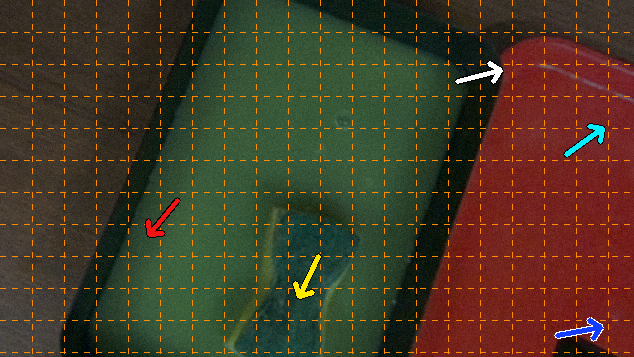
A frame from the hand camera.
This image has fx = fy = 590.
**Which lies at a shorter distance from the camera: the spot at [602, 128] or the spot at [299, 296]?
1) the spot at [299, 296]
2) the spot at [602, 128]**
1

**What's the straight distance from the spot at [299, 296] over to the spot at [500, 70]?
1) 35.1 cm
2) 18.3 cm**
2

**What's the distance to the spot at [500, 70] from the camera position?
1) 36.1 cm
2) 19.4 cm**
1

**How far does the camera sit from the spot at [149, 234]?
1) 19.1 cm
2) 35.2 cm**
2

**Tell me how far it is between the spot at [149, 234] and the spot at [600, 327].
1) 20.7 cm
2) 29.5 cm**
2

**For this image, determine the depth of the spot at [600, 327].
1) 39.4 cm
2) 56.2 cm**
1

